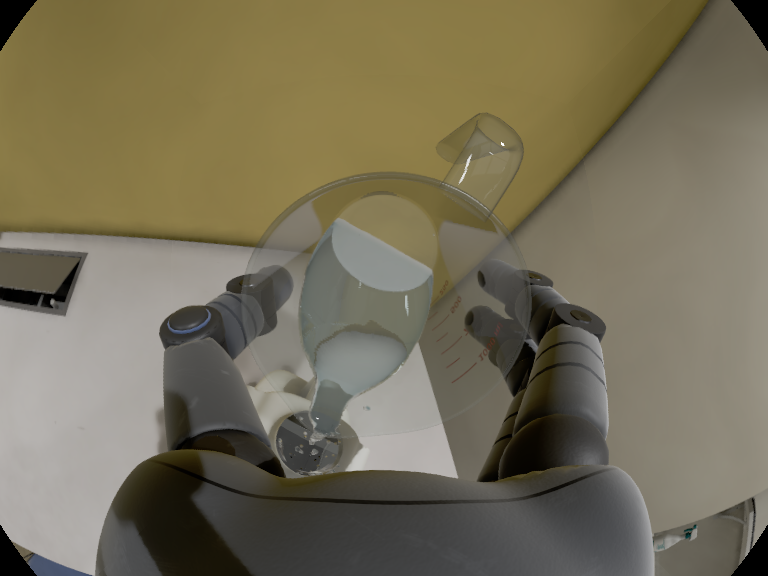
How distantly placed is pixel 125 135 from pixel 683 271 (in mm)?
975

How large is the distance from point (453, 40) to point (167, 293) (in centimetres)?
59.4

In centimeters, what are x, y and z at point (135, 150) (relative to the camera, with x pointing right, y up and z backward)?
(-38.1, 21.1, -25.3)

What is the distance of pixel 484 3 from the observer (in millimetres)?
203

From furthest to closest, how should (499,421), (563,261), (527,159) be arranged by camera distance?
(499,421) → (563,261) → (527,159)

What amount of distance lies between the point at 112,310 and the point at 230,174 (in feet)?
1.01

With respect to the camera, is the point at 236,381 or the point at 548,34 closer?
the point at 236,381

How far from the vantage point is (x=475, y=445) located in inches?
27.97

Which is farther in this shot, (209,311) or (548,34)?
(548,34)

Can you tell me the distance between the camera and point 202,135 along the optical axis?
0.949 feet

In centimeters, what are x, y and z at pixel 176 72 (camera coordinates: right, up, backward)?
(-26.7, 27.7, -19.6)

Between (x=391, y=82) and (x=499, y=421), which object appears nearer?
(x=391, y=82)

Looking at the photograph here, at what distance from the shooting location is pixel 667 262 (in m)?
0.32

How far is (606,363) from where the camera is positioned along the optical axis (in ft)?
1.40

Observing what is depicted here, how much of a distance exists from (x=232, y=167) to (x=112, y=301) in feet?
1.02

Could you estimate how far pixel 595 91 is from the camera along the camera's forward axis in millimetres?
322

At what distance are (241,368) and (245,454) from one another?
386mm

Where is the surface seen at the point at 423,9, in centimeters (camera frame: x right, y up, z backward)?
(5.0, 35.5, -21.3)

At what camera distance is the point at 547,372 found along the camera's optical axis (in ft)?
0.20

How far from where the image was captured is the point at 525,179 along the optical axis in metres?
0.52

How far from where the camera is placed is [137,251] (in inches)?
14.27

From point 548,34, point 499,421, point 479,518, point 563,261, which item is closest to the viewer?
point 479,518

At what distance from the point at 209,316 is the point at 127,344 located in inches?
15.54
